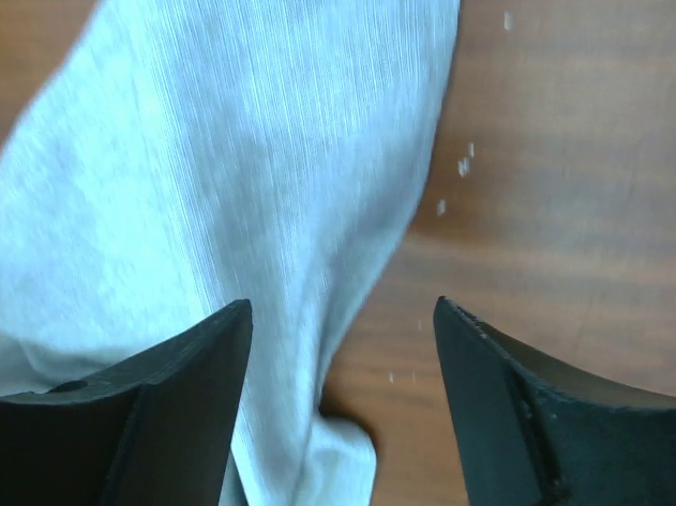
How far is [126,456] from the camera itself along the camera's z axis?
0.068 metres

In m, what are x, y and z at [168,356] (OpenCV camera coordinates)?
(-0.037, 0.023, 0.093)

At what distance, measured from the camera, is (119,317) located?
25.3cm

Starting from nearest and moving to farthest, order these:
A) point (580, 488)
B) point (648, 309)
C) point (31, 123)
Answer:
point (580, 488), point (648, 309), point (31, 123)

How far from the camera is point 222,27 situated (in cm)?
16.1

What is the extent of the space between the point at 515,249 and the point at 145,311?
20.3 cm

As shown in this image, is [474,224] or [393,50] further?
[474,224]

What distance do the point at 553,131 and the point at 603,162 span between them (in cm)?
2.2

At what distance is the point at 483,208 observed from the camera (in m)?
0.173

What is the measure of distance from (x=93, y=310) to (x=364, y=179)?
191mm

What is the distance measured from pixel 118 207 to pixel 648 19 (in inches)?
9.25

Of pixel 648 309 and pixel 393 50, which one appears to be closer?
pixel 393 50

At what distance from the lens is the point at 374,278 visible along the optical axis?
7.84 inches

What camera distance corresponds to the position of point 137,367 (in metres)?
0.087

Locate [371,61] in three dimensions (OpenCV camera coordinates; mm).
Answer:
(12, -71, 156)

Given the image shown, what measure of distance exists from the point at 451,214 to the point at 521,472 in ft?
0.379

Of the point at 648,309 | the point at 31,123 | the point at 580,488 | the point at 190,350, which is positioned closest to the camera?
the point at 580,488

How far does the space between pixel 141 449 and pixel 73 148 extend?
0.184 meters

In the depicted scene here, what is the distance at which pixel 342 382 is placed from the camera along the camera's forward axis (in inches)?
9.15

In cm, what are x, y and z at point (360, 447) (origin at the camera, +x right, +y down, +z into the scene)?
(1.3, 11.3, 24.1)

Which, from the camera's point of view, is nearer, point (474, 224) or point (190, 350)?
point (190, 350)

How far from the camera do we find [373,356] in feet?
0.719

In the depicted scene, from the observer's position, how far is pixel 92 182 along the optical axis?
21.5 cm
